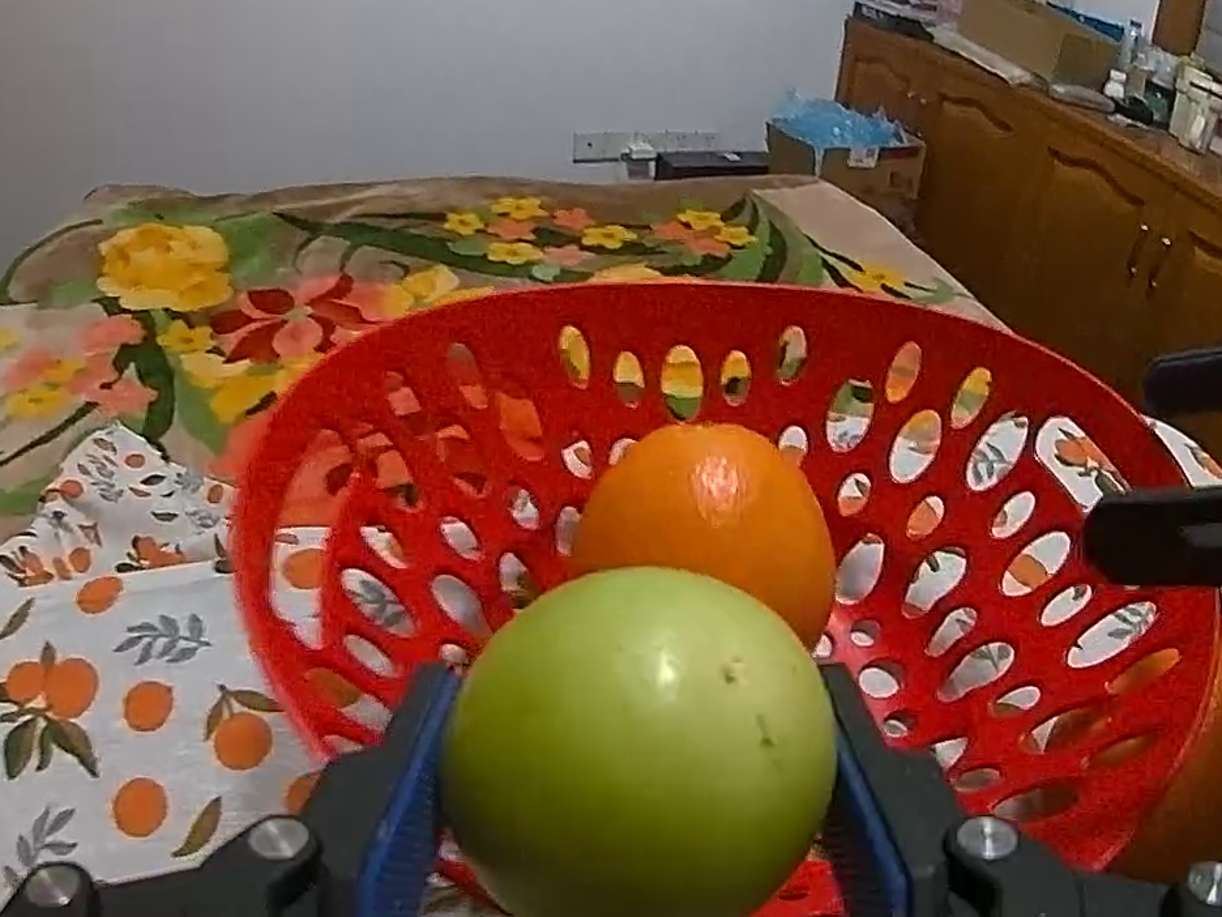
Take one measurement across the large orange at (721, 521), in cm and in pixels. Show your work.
Actual size ~ 6.9 cm
Opposite edges: (596, 483), (834, 556)
Size in the image = sqrt((834 - 596)**2 + (556 - 483)**2) = 249 px
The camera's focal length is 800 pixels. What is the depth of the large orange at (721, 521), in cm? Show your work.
Depth = focal length * actual size / size in the image = 800 * 6.9 / 249 = 22.2 cm
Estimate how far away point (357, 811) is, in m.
0.08
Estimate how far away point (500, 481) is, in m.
0.26
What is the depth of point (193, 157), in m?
1.66
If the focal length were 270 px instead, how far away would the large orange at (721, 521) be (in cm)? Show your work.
Depth = focal length * actual size / size in the image = 270 * 6.9 / 249 = 7.5 cm
